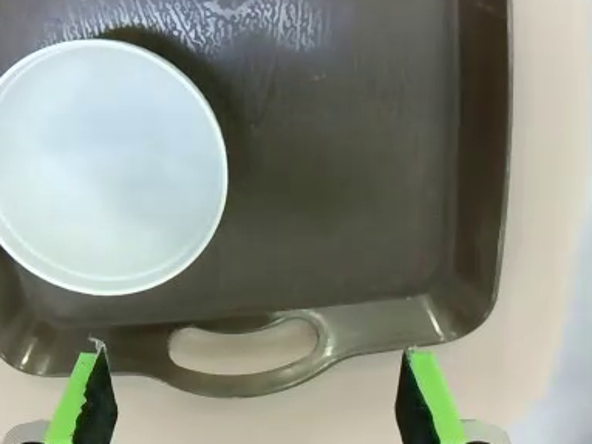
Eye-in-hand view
**Question:** Give me the depth of pixel (x=337, y=209).
**Answer:** Roughly 299 mm

**Question:** Between pixel (x=581, y=396) and pixel (x=425, y=22), what's the distance?
**Answer:** Roughly 1701 mm

**Question:** Find the depth of pixel (x=581, y=396).
**Answer:** Roughly 1582 mm

**Question:** the depth at pixel (x=541, y=222)?
**Answer:** Roughly 319 mm

**Question:** Camera-to-pixel (x=425, y=22) range?
**Answer:** Roughly 264 mm

**Question:** Determine whether pixel (x=549, y=140) is located at a distance greater than 200 mm from the camera. Reply YES or NO.
**Answer:** YES

